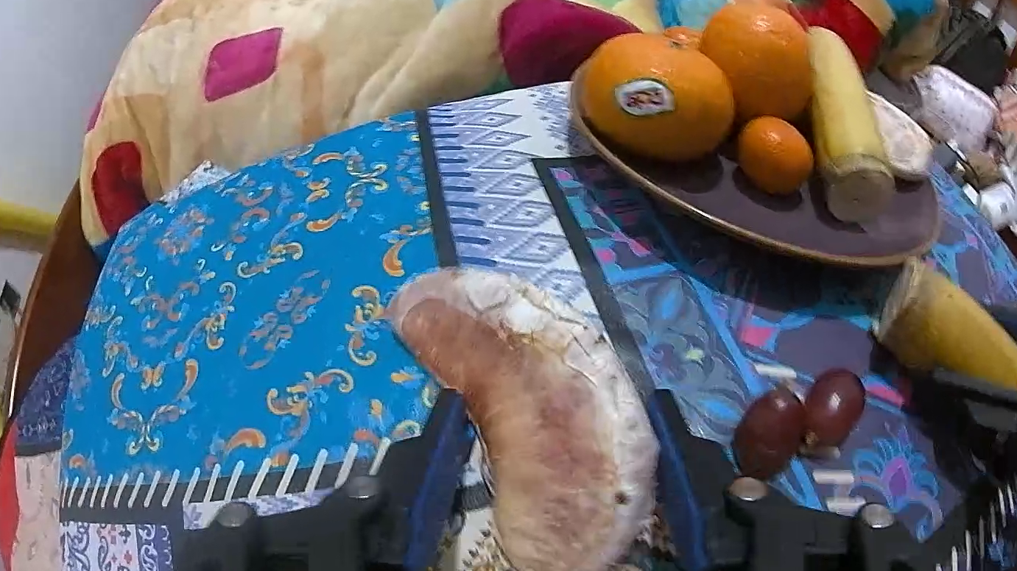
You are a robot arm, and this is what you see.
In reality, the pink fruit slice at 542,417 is 1.6 in wide.
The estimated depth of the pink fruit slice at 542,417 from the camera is 4.2 in.
